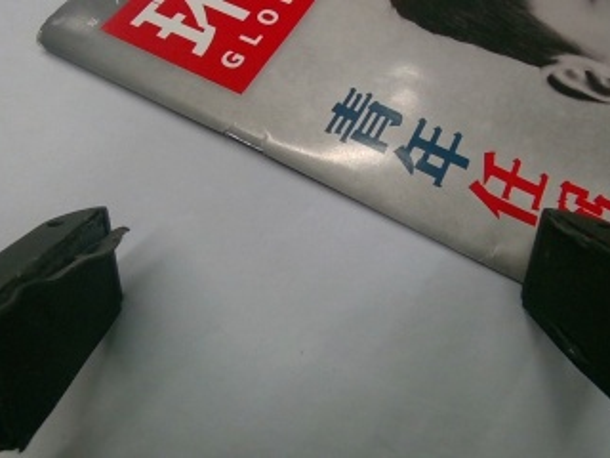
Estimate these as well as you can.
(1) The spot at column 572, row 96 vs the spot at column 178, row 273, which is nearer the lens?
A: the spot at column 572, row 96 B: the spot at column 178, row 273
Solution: B
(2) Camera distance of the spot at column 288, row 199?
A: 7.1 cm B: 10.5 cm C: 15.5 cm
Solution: B
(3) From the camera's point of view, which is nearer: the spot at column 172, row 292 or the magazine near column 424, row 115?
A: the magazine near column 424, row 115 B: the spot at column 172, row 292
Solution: B
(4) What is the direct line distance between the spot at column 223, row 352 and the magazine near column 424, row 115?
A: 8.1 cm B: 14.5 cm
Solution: A
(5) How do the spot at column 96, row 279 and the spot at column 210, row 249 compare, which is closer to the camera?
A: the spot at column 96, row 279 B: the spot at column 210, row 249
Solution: A
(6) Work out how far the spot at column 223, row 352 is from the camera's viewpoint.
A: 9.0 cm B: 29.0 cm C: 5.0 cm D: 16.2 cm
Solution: A
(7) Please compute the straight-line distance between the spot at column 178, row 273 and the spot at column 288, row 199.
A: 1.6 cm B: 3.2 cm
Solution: B
